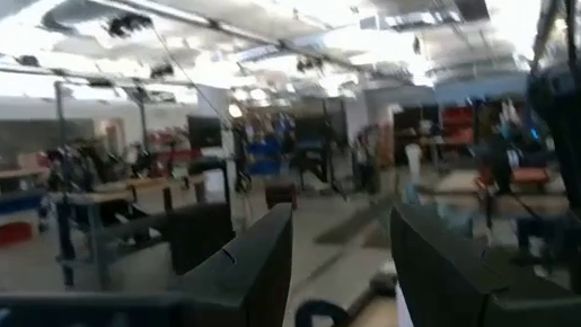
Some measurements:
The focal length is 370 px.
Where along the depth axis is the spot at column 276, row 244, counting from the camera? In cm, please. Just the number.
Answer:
7.8
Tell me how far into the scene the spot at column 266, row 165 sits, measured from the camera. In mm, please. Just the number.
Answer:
5734
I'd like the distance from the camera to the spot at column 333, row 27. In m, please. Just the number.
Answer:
4.891
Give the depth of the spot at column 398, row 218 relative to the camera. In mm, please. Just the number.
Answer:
97
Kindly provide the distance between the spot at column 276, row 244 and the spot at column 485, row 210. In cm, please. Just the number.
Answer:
169.9
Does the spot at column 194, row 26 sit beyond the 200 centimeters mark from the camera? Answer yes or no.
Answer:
yes
